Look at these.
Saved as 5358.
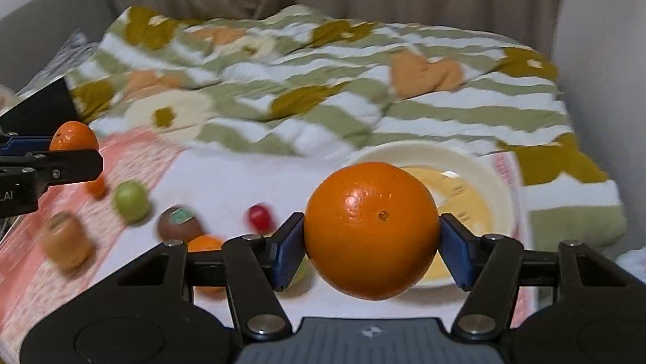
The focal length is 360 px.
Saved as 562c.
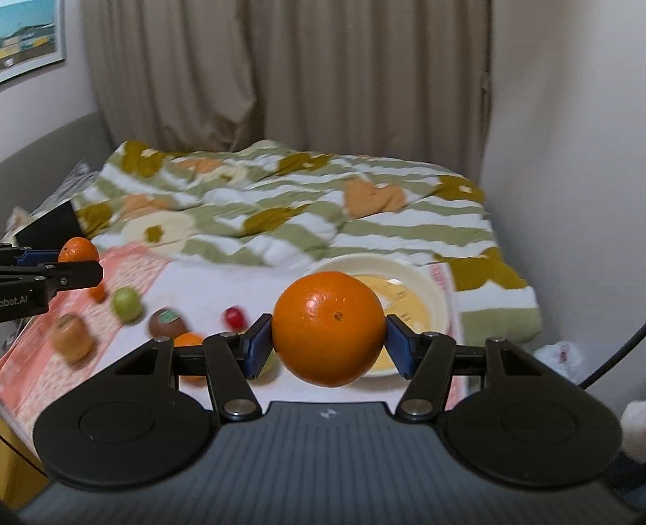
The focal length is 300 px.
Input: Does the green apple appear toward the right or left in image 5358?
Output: left
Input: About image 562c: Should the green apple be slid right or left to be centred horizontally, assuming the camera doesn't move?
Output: right
